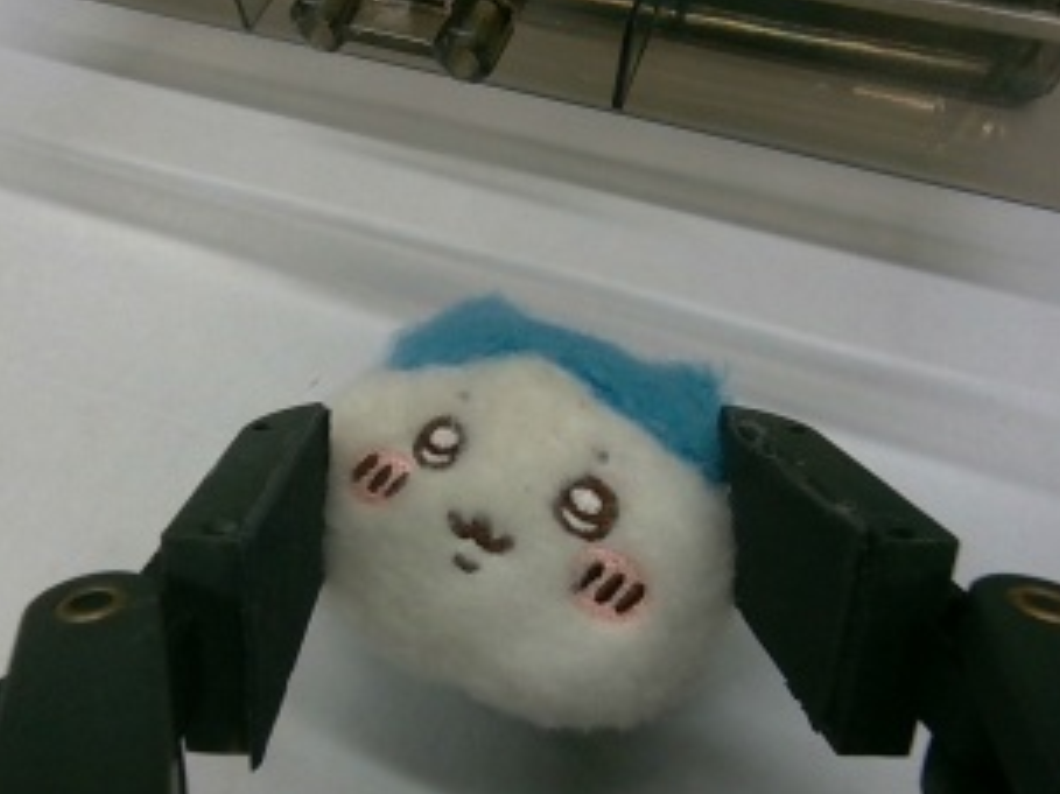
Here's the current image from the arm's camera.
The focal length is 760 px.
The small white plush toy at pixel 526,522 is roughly 48 millimeters across.
